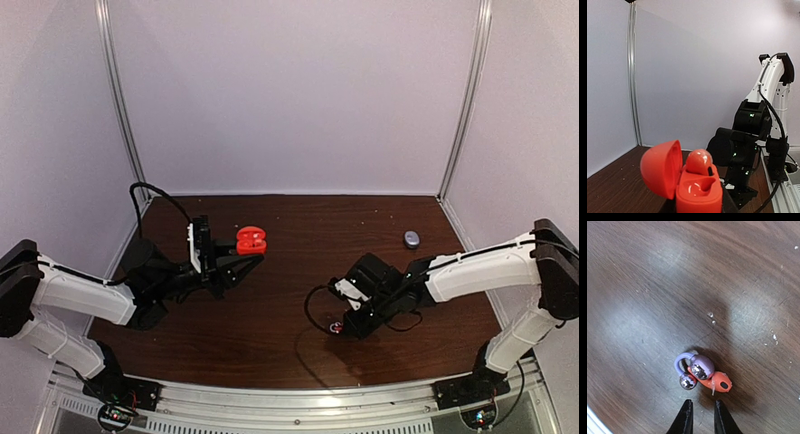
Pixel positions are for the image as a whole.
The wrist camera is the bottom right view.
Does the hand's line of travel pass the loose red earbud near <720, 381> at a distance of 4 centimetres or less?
Yep
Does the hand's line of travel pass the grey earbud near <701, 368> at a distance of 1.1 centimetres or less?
Nope
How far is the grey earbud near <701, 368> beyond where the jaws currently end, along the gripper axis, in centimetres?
1.7 centimetres
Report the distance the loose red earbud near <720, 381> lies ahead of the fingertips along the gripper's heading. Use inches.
0.6 inches
